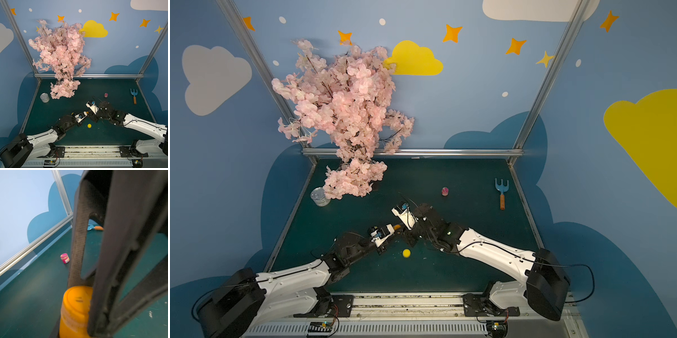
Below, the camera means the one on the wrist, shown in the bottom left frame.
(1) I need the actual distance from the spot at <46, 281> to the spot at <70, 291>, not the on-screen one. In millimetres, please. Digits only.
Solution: 333
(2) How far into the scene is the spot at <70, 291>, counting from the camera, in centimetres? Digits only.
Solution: 6.9
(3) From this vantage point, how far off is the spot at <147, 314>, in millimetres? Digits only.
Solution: 195
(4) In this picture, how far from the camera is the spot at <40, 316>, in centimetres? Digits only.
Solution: 25.0
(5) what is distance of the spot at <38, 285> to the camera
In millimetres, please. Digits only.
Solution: 355
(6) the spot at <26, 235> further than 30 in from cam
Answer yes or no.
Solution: no
